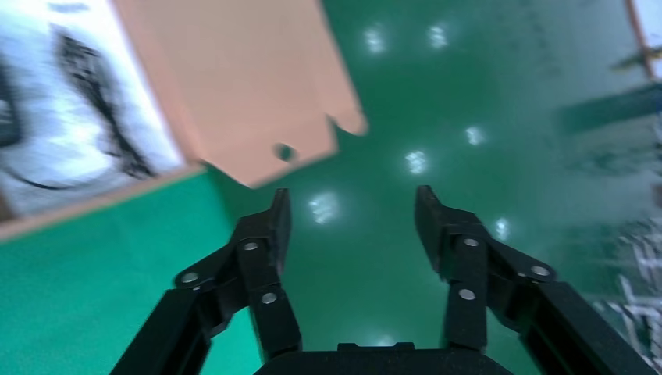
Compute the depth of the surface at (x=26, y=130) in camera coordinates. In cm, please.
About 30.2 cm.
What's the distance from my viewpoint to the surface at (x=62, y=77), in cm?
About 32.5 cm.
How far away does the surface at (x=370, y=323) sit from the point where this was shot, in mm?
About 536 mm.
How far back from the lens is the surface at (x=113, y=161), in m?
About 0.344 m.
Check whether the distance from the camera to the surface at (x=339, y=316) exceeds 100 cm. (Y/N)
N.
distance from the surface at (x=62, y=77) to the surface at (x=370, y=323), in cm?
About 49.8 cm.
